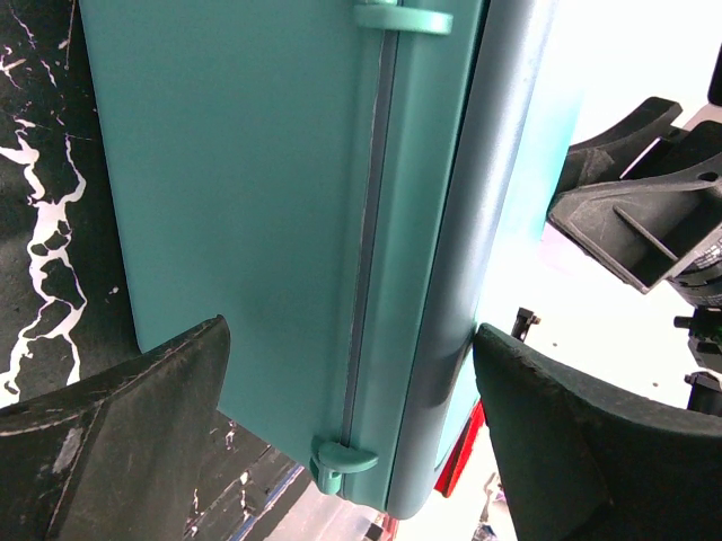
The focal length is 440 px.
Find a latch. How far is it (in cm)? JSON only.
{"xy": [336, 461], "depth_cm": 14.9}
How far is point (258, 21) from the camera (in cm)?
11.3
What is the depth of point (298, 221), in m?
0.130
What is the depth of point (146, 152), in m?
0.157
